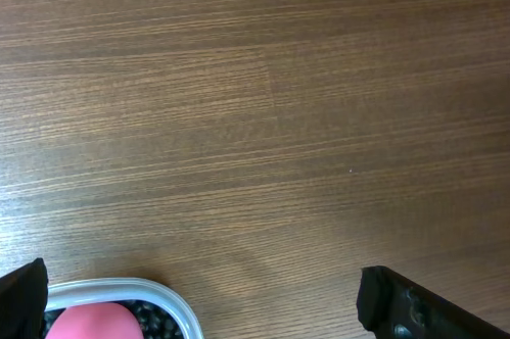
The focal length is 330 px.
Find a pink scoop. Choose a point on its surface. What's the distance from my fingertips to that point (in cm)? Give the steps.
Where the fingertips would meet: pixel (207, 281), depth ≈ 9.5 cm
Pink scoop: pixel (96, 323), depth ≈ 20.2 cm
Ahead = object depth - fingertip depth = 20.2 - 9.5 = 10.7 cm
Right of the fingertips ≈ -6.8 cm
Down from the fingertips ≈ 6.5 cm
Total distance = √(ahead² + right² + down²) = √(10.7² + (-6.8)² + 6.5²) = 14.2 cm
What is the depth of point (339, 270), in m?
0.271
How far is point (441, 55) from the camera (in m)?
0.287
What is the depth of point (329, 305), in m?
0.269
